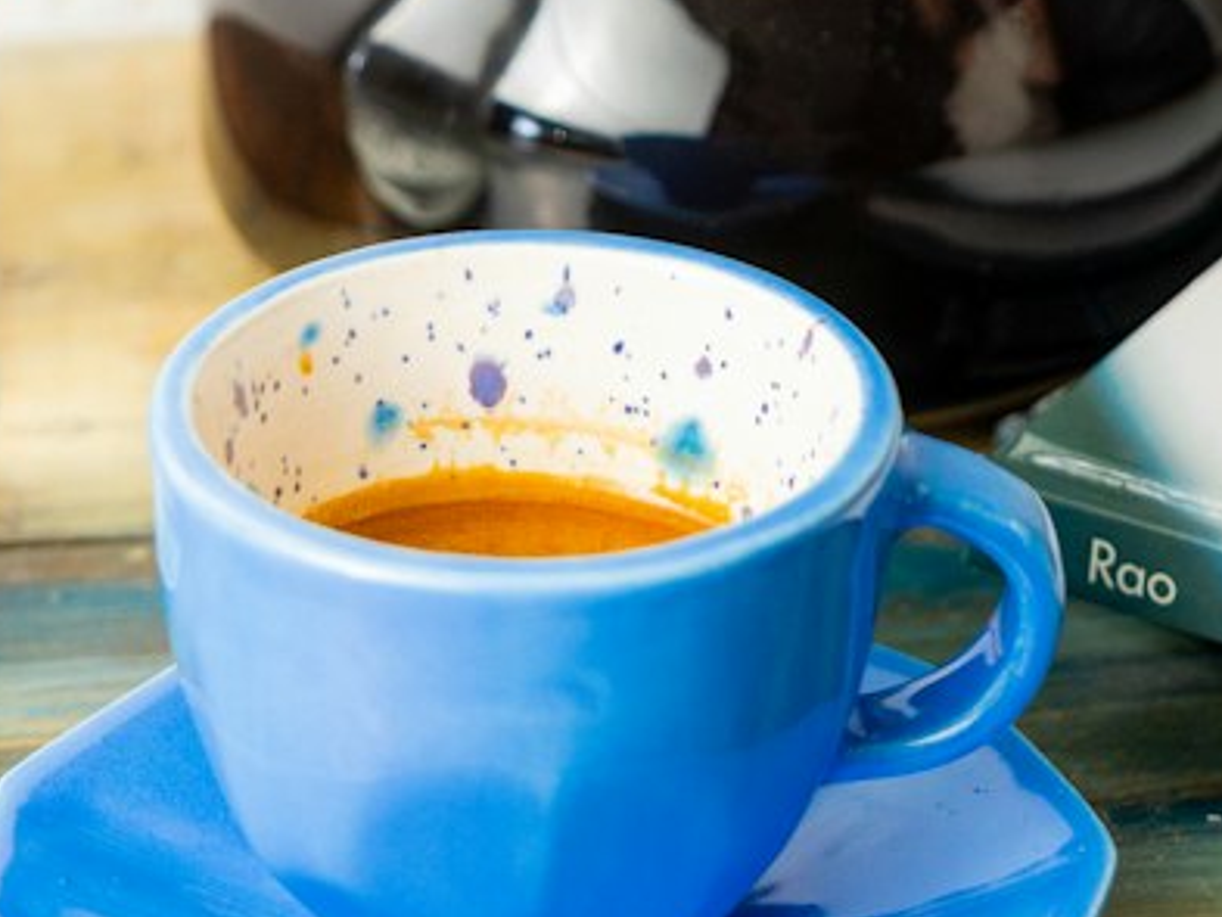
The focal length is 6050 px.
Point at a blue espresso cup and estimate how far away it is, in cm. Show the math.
Pixel: (558, 676)
Opposite edges: (166, 595), (1055, 607)
Apparent size = sqrt((1055 - 166)^2 + (607 - 595)^2) = 889 px
Real size ≈ 8.8 cm
Depth = focal length * real size / apparent size = 6050 * 8.8 / 889 = 59.9 cm
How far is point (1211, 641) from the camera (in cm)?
68.6
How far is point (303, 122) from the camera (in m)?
0.733
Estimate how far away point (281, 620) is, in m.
0.589
